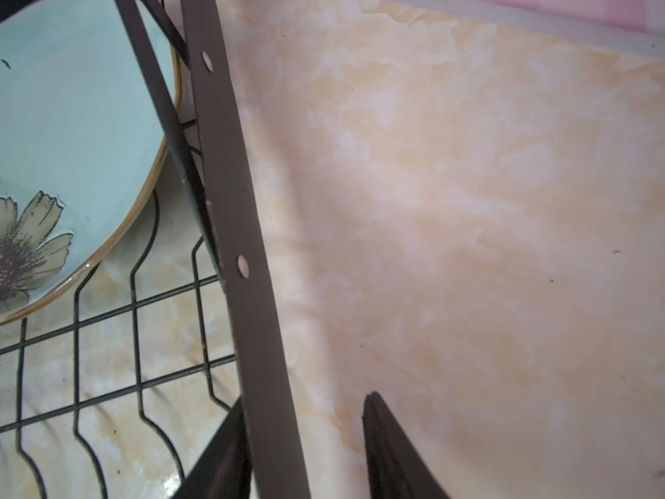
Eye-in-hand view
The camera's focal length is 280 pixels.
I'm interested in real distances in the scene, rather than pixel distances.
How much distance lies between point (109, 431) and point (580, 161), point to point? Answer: Roughly 271 mm in a straight line.
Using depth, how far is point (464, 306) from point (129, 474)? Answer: roughly 182 mm
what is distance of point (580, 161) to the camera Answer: Roughly 149 mm.
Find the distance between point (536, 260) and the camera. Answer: That's 139 mm.
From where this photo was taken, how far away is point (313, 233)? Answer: I'd say 155 mm.
